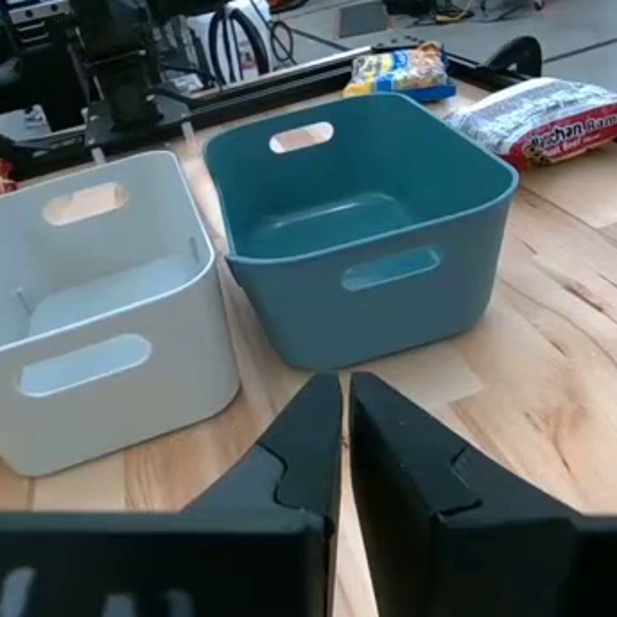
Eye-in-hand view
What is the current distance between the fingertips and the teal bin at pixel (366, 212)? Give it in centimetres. 35.5 cm
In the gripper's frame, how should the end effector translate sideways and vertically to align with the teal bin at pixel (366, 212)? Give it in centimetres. 4.6 cm to the right, then 4.0 cm down
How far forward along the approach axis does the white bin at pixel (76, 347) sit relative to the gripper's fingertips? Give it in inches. 4.8 in
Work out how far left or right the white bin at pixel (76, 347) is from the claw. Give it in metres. 0.099 m to the left
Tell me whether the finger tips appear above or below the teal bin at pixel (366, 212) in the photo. below
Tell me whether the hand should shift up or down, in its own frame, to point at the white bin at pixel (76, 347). down
